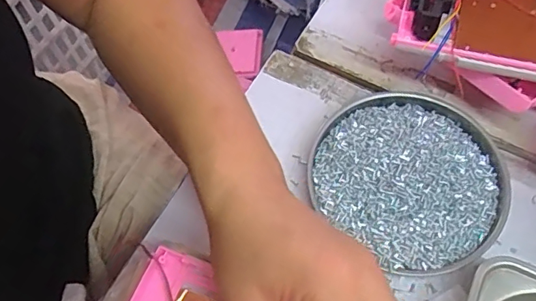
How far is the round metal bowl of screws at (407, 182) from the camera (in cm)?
36.5
